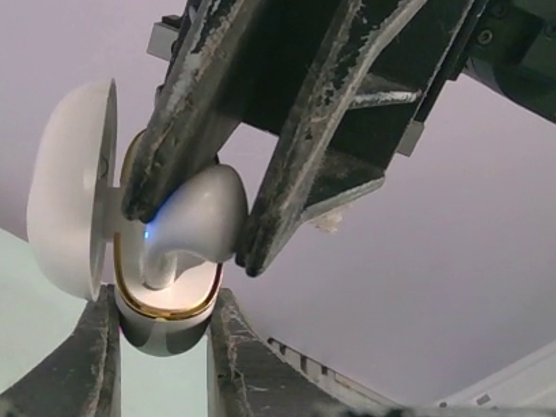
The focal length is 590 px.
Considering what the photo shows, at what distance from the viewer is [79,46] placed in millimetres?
612

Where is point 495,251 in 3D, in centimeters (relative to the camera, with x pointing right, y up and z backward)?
(23.5, -4.9, -68.7)

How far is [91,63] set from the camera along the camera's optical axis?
61.8 cm

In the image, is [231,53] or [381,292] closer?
[231,53]

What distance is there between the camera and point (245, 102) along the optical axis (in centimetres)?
14.3

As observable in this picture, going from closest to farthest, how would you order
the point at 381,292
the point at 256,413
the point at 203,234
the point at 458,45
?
the point at 256,413 < the point at 203,234 < the point at 458,45 < the point at 381,292

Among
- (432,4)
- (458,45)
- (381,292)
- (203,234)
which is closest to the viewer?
(203,234)

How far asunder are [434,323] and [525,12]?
55.0cm

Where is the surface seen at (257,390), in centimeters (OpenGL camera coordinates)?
(-0.3, -2.6, -8.1)

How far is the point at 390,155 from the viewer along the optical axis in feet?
0.51

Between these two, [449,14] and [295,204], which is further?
[449,14]

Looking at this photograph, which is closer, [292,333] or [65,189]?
[65,189]

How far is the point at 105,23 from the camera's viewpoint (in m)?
0.60

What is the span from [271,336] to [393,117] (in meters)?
0.62

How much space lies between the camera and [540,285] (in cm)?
70.1

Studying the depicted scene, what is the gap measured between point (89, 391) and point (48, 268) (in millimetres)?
37

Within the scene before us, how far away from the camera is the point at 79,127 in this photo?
11.5 centimetres

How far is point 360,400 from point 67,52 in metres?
0.54

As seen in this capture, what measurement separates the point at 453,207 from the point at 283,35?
554 mm

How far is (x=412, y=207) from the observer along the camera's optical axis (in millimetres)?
672

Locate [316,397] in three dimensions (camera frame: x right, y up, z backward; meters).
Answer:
(0.005, -0.026, -0.080)

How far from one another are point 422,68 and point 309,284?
57.6 centimetres

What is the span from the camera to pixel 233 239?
3.75 inches
